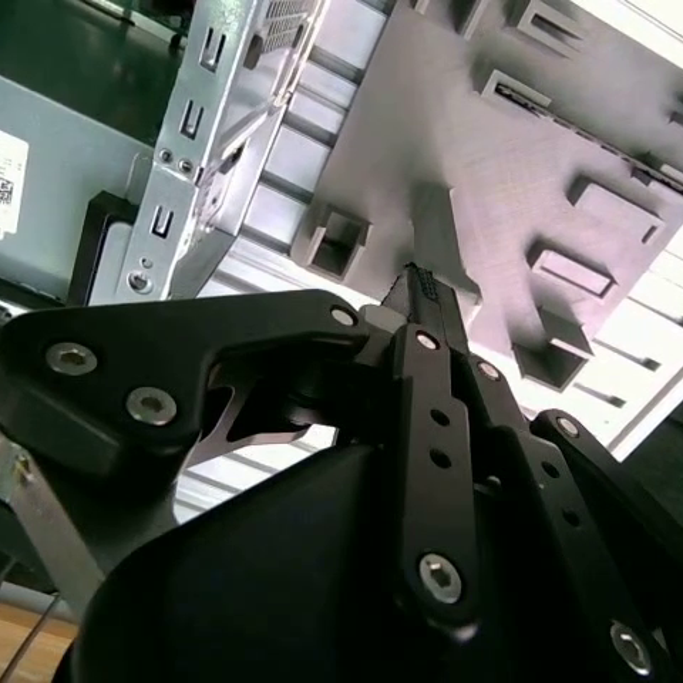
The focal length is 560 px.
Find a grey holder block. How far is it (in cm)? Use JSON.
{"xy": [554, 366], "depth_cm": 39.4}
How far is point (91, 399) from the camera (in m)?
0.07
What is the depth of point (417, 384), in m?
0.10
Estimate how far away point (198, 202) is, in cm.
19.5
